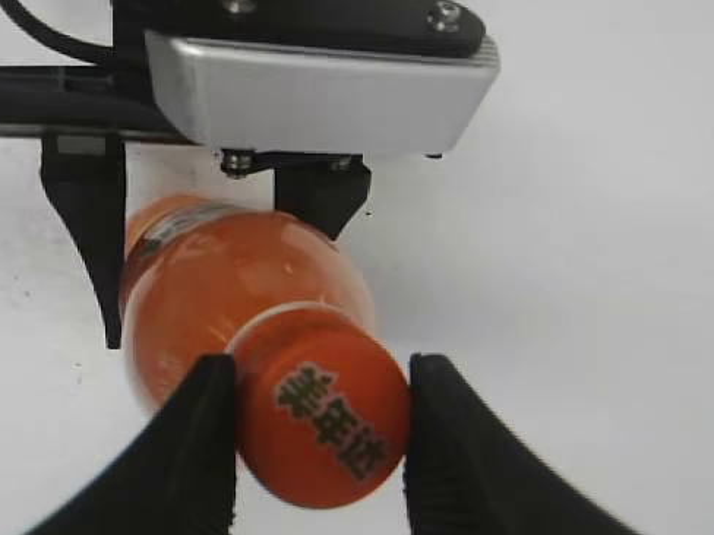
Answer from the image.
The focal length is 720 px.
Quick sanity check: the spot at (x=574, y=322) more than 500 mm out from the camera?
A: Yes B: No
B
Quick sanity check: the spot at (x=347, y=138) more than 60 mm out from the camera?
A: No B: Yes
B
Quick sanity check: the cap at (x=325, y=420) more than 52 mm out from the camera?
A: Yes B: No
A
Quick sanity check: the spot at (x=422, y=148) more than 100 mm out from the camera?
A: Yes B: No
A
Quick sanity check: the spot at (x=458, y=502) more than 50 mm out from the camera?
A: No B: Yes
B
